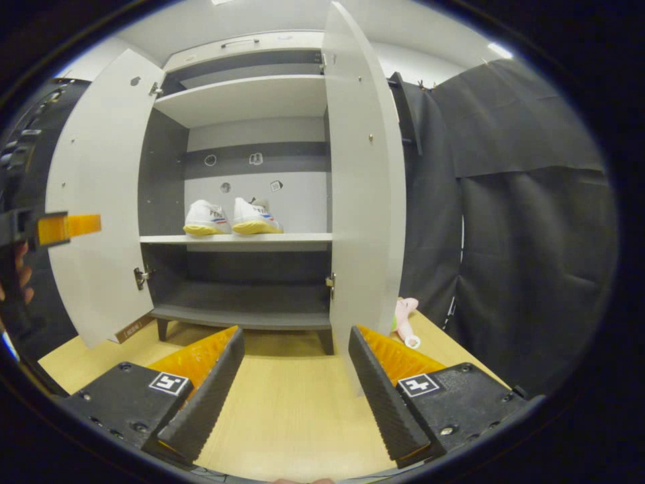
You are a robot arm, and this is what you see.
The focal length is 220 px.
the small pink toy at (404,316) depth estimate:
62.0 centimeters
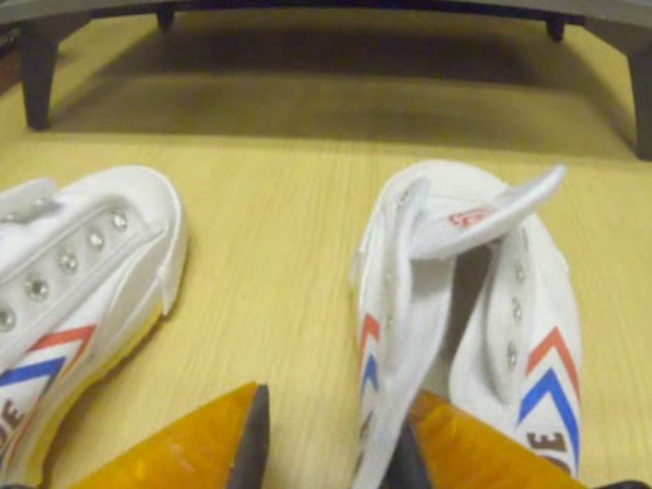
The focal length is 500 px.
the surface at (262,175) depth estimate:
28.0 centimeters
